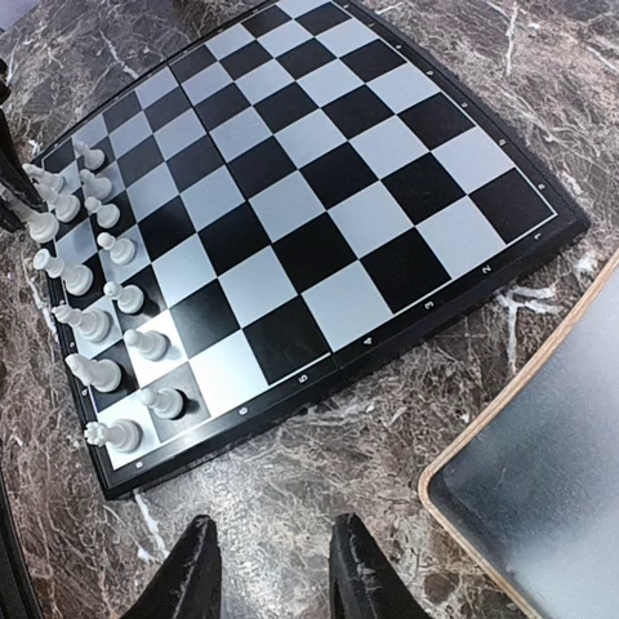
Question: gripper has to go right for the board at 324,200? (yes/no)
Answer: yes

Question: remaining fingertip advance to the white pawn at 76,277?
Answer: 6.6 in

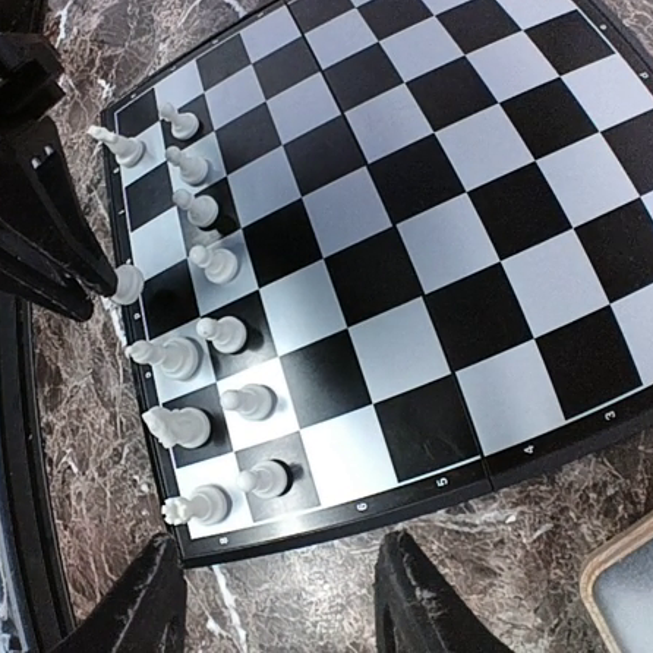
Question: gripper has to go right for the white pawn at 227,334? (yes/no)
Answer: no

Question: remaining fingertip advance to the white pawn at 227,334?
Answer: 4.8 in

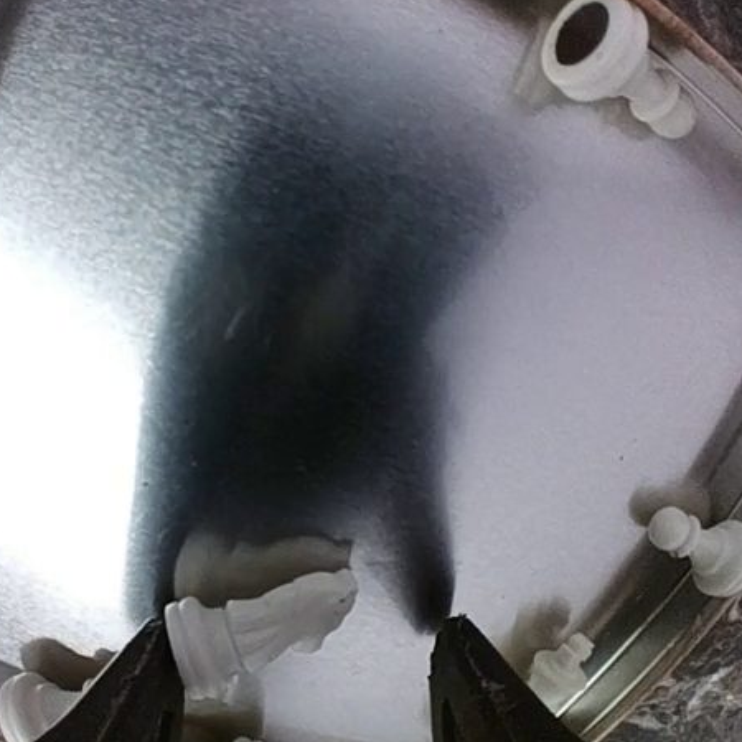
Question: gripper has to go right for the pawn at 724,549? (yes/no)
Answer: yes

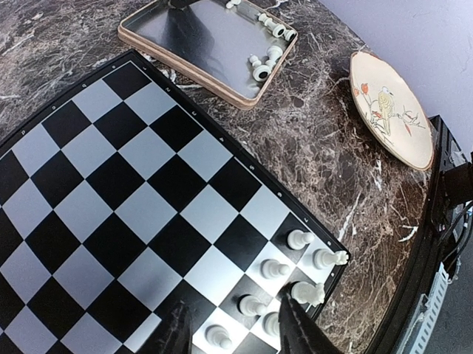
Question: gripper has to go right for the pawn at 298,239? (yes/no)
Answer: yes

